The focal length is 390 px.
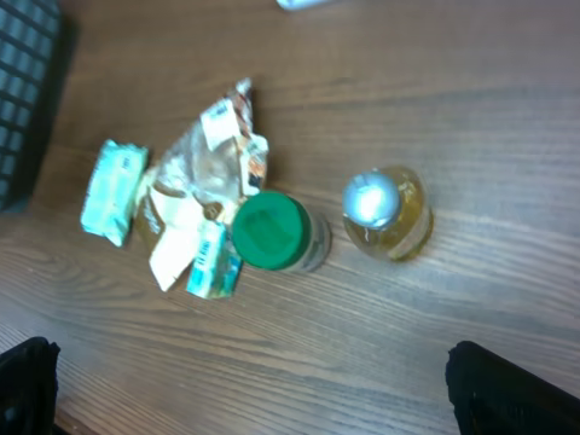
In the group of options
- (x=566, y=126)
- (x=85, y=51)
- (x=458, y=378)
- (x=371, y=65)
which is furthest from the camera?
(x=85, y=51)

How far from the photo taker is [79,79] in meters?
0.579

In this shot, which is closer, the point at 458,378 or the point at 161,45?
the point at 458,378

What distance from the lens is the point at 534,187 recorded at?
1.092ft

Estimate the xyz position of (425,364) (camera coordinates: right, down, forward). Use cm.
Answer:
(11.5, 12.5, 34.2)

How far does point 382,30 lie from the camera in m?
0.404

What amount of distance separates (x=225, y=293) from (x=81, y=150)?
329 mm

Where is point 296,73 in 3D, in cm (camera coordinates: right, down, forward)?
(0.7, -16.0, 43.4)

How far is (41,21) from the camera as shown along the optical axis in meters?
0.528

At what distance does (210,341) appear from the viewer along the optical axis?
0.424m

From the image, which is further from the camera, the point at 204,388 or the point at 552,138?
the point at 204,388

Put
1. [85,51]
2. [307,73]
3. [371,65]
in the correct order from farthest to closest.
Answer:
[85,51] > [307,73] > [371,65]

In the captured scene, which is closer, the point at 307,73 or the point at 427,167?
the point at 427,167

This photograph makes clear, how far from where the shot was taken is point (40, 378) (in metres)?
0.084

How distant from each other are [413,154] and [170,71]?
0.332 metres

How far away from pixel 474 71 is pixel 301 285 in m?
0.255

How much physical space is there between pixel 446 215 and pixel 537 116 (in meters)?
0.108

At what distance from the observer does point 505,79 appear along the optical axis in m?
0.354

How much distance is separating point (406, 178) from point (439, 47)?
19.8 cm

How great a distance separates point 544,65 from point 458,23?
0.277 feet

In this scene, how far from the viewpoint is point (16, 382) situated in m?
0.074

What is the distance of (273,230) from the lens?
0.325m

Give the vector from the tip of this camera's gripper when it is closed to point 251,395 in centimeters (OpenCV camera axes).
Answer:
(-3.2, 14.7, 30.2)

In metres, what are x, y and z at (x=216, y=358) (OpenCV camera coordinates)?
(-0.079, 0.152, 0.418)

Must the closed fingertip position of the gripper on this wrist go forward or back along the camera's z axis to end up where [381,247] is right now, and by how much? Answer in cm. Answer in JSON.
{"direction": "forward", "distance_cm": 16.3}

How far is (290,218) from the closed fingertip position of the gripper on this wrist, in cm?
22.8

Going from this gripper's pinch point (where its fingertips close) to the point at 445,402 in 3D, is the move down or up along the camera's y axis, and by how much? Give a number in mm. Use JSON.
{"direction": "down", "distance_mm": 119}
